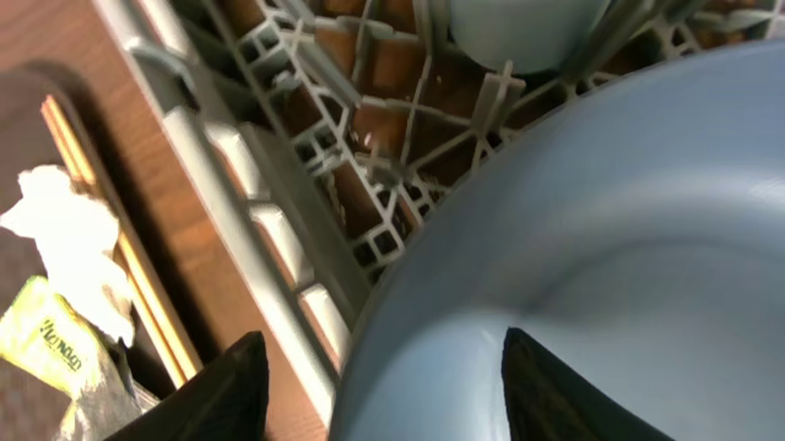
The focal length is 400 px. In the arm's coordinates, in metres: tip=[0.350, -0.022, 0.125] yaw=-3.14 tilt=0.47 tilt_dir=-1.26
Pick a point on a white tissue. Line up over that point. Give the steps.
White tissue: pixel (61, 218)
Where the gripper would land: (425, 286)
Error right in the picture ≈ -0.227 m
Error up in the picture ≈ 0.037 m
Picture right, in the arm's axes = (cos(yaw), sin(yaw)) = (cos(-3.14), sin(-3.14)) = (-1.000, -0.002)
Picture up, in the arm's axes = (-sin(yaw), cos(yaw)) = (0.002, -1.000)
Move = error right × picture right + error up × picture up = -0.227 × (-1.000, -0.002) + 0.037 × (0.002, -1.000) = (0.227, -0.037) m
Target = tip + move = (0.350, -0.022) + (0.227, -0.037) = (0.577, -0.059) m
Distance to move = √(0.227² + (-0.037)²) = 0.230 m
Lined up to begin with (within 0.02 m)? 0.230 ≥ 0.02, so no
